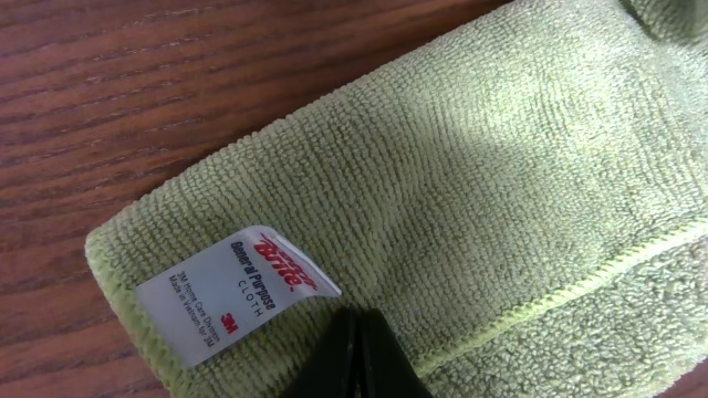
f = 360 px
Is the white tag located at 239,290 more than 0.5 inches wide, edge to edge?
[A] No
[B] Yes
B
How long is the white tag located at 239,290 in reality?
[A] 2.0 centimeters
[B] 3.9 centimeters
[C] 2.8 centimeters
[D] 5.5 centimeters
B
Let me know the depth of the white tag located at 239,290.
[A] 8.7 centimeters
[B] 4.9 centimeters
A
